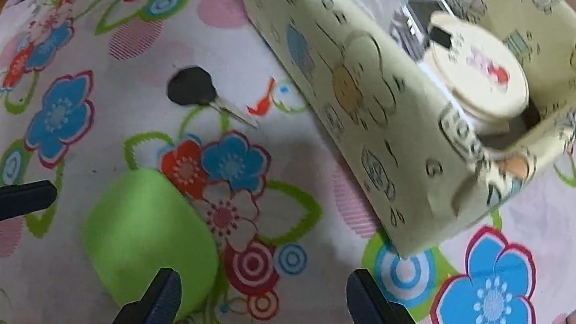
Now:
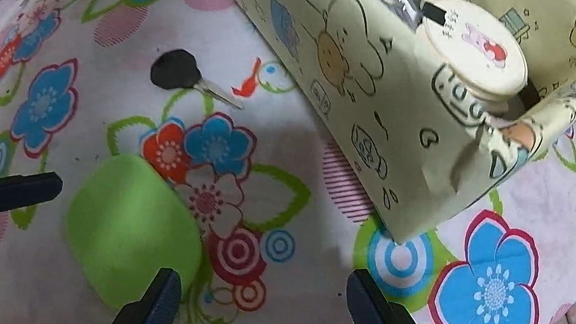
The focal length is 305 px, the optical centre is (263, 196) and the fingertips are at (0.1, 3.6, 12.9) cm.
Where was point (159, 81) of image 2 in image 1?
[176, 97]
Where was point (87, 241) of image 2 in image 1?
[104, 251]
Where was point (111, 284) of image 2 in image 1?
[127, 293]
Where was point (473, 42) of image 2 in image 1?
[477, 66]
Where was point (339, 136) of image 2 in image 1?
[350, 157]
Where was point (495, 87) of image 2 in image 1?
[497, 109]
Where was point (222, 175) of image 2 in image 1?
[238, 191]
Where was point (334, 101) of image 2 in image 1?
[346, 126]
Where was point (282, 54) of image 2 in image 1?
[295, 75]
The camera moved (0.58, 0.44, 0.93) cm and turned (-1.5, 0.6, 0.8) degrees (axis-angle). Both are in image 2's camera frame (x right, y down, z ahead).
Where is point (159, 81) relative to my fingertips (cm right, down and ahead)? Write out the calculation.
Same point in image 1: (176, 97)
Lens distortion: too large to triangulate
Depth by eye ≈ 18.4 cm
Right of the camera ≈ -6.9 cm
Down from the camera ≈ -7.6 cm
Offset = (right, down, depth) − fingertips = (-6.9, -7.6, 18.4) − (0.1, 3.6, 12.9) = (-7.0, -11.2, 5.5) cm
Between the fingers? no
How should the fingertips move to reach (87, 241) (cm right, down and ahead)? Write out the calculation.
Same point in image 1: (104, 251)
Lens distortion: too large to triangulate
Depth by eye ≈ 15.5 cm
Right of the camera ≈ -10.2 cm
Down from the camera ≈ 2.6 cm
Offset = (right, down, depth) − fingertips = (-10.2, 2.6, 15.5) − (0.1, 3.6, 12.9) = (-10.3, -1.0, 2.6) cm
Between the fingers? no
